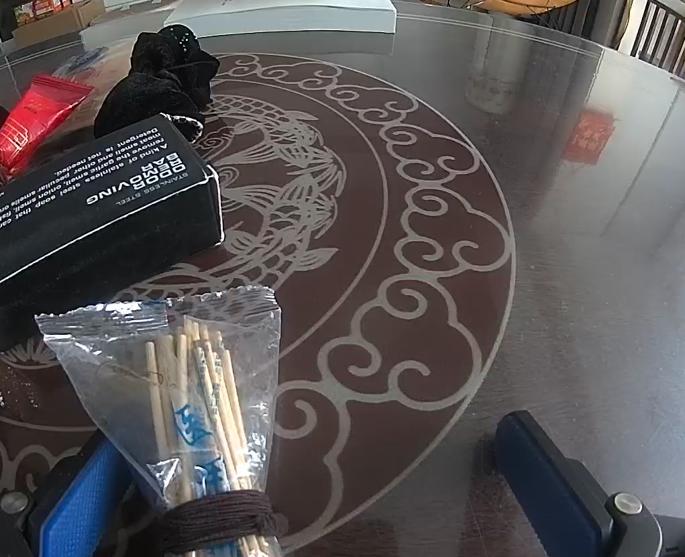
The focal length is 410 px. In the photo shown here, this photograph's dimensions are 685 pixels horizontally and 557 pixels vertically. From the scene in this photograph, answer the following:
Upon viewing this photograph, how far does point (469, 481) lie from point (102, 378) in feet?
0.346

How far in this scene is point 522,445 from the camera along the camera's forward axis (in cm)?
9.4

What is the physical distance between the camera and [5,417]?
0.345 feet

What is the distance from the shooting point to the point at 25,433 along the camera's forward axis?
10.3 centimetres

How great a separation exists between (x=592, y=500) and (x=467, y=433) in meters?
0.054

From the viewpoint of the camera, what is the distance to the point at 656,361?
13.3cm

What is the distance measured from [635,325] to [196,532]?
0.175m

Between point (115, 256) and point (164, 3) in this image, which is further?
point (164, 3)

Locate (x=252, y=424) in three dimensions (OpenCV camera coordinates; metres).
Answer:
(-0.021, 0.035, 0.094)

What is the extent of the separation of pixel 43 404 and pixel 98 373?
0.159ft

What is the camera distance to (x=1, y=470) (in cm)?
9.3

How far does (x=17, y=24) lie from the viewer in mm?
1913

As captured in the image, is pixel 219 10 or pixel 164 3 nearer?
pixel 219 10

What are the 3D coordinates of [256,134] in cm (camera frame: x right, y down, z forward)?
(-4.5, -7.7, 20.7)

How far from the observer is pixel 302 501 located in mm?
102

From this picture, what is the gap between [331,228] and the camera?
16.5cm

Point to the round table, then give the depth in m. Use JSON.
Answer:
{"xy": [612, 209], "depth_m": 0.189}

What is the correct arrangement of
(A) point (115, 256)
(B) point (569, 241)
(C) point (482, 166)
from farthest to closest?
(C) point (482, 166) → (B) point (569, 241) → (A) point (115, 256)
